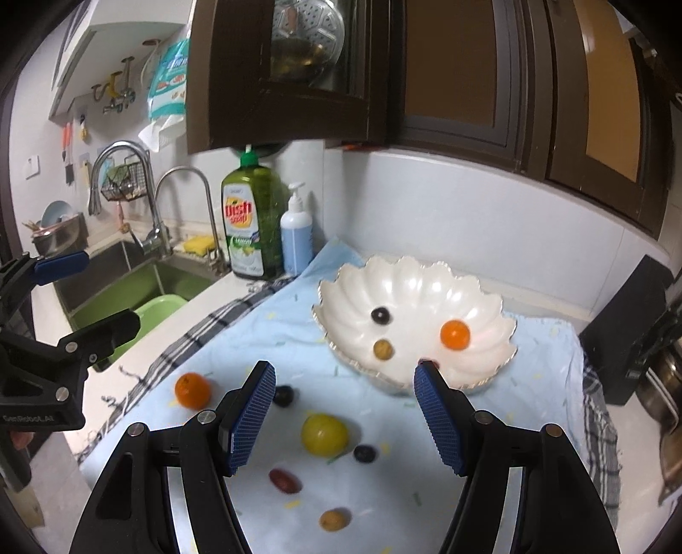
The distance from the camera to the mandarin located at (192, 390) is 25 cm.
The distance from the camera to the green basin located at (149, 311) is 61 cm.
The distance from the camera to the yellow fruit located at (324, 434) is 21 cm.
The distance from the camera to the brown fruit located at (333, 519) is 16 cm.
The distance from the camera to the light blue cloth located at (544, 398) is 27 cm.
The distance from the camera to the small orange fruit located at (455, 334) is 34 cm.
